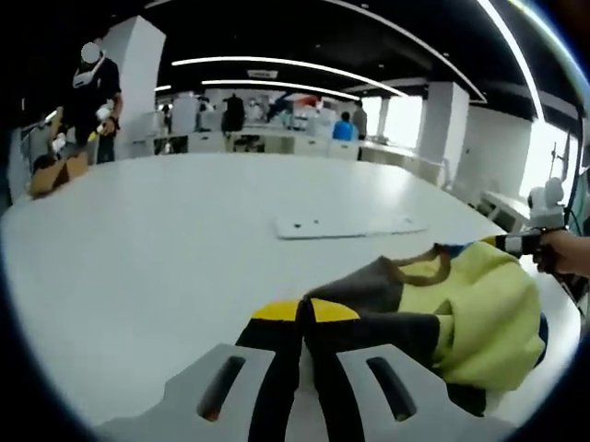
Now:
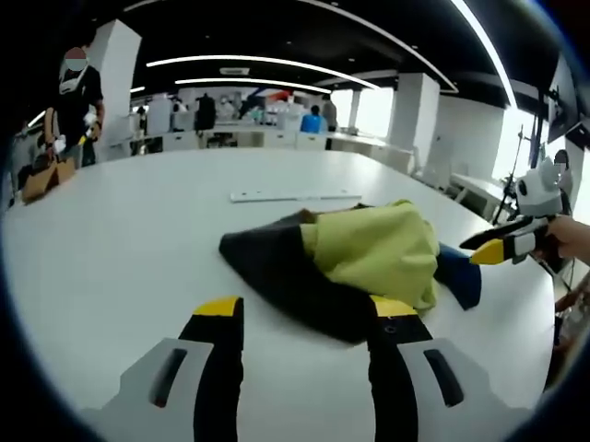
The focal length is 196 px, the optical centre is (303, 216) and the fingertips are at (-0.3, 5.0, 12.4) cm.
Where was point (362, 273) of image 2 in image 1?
[487, 371]
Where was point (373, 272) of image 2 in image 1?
[496, 367]
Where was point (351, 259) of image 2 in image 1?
[477, 353]
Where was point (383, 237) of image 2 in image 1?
[507, 321]
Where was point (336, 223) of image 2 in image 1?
[470, 313]
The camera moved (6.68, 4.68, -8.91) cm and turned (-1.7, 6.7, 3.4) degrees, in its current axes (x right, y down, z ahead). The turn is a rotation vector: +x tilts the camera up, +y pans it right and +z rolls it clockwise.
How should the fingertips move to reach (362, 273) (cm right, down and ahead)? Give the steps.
In image 1: (487, 371)
Lens distortion: too large to triangulate
Depth ≈ 15.5 cm
Right of the camera ≈ 5.0 cm
Down from the camera ≈ 4.8 cm
Offset = (right, down, depth) - fingertips = (5.0, 4.8, 15.5) - (-0.3, 5.0, 12.4) = (5.3, -0.2, 3.1) cm
Between the fingers? no
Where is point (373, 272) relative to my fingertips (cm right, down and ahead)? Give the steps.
In image 1: (496, 367)
Lens distortion: too large to triangulate
Depth ≈ 15.2 cm
Right of the camera ≈ 5.9 cm
Down from the camera ≈ 4.6 cm
Offset = (right, down, depth) - fingertips = (5.9, 4.6, 15.2) - (-0.3, 5.0, 12.4) = (6.2, -0.4, 2.8) cm
Between the fingers? no
